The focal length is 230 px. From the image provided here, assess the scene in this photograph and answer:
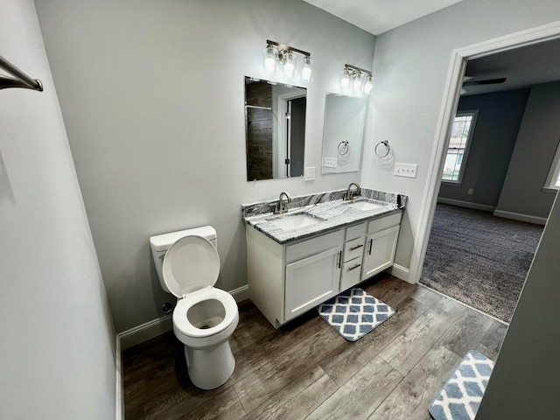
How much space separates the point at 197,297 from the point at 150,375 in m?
0.55

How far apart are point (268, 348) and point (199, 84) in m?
1.90

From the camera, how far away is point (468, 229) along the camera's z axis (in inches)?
155

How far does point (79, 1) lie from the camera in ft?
3.74

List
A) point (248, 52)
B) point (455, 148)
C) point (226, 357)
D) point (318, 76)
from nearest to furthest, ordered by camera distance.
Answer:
1. point (226, 357)
2. point (248, 52)
3. point (318, 76)
4. point (455, 148)

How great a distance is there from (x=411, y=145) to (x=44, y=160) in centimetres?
256

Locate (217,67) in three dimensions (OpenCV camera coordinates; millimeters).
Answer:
(-431, -978, 1580)

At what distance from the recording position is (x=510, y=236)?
12.0 feet

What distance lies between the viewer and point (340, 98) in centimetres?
229

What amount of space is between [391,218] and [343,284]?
83 cm

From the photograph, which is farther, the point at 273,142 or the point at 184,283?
the point at 273,142

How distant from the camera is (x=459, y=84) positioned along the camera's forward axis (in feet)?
6.23

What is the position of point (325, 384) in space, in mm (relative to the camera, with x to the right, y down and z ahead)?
(277, 1073, 1411)

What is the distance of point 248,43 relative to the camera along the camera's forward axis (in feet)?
5.43

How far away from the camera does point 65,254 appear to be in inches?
33.0

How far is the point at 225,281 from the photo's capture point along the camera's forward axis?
2.01 metres

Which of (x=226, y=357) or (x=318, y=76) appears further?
(x=318, y=76)

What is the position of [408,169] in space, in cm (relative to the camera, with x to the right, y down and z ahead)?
(126, -40, 226)

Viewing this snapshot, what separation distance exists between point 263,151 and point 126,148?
0.96m

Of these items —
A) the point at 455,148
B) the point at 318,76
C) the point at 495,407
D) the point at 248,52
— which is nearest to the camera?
the point at 495,407

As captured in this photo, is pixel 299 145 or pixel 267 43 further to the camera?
pixel 299 145

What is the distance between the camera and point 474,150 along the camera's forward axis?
4.99m

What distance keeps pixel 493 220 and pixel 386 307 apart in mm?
4045
